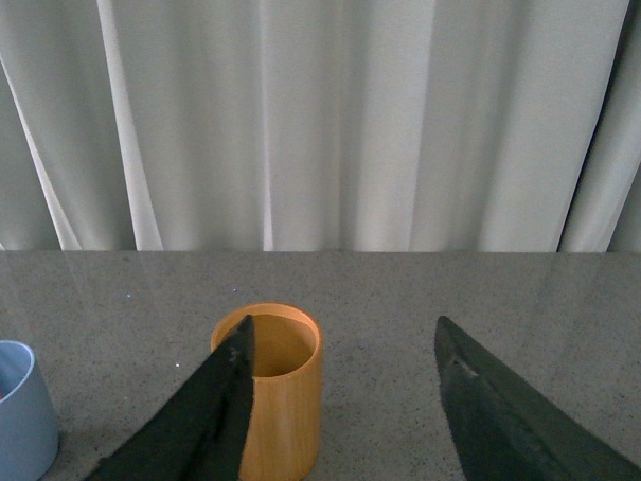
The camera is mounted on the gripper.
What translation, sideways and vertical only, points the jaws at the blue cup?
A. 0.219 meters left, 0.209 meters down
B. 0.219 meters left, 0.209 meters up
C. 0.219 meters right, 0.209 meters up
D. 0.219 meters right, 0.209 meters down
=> A. 0.219 meters left, 0.209 meters down
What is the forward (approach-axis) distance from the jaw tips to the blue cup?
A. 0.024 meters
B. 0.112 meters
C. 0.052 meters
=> B. 0.112 meters
